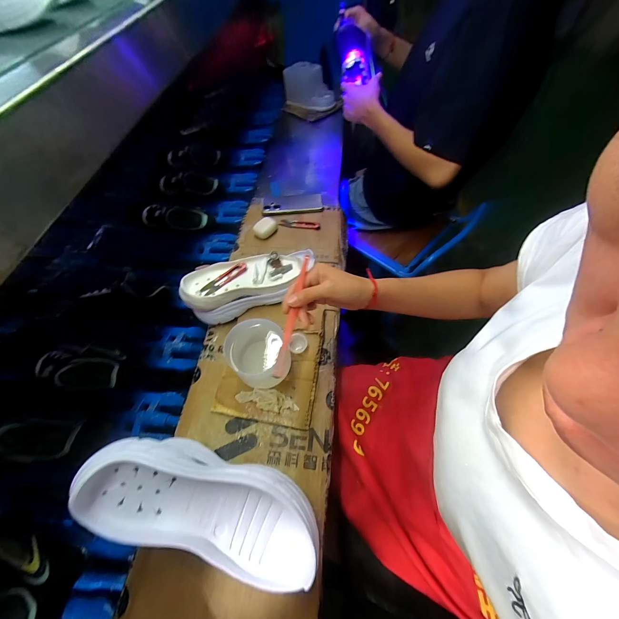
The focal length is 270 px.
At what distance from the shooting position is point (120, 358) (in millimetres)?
499

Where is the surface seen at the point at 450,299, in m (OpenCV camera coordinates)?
(0.212, -0.015, 0.400)

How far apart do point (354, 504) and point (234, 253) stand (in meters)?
0.553

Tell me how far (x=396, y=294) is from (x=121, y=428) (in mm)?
533

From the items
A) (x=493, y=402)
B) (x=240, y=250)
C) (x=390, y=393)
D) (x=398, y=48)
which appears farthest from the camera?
(x=398, y=48)

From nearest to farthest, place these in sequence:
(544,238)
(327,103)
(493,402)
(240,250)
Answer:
(493,402)
(544,238)
(240,250)
(327,103)

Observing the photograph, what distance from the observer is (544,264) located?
253 mm

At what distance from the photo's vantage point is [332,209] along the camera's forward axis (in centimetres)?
69.9

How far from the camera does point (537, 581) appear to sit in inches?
6.39

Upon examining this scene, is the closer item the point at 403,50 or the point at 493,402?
the point at 493,402

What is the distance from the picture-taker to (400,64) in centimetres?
75.7

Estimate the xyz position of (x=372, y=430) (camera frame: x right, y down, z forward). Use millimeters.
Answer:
(110, 212, 468)

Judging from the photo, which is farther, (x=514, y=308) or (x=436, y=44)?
(x=436, y=44)

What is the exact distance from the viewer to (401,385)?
0.491 meters

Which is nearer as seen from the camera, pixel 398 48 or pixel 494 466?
pixel 494 466

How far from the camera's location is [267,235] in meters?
0.643

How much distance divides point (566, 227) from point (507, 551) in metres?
0.264

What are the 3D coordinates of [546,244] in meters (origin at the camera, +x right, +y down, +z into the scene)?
(0.229, -0.062, 0.258)

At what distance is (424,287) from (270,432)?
0.326 m

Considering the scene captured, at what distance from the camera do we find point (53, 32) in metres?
0.379

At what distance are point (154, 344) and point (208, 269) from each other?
21.1cm

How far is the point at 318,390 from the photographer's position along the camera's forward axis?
0.452 meters

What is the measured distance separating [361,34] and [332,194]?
41.4 centimetres
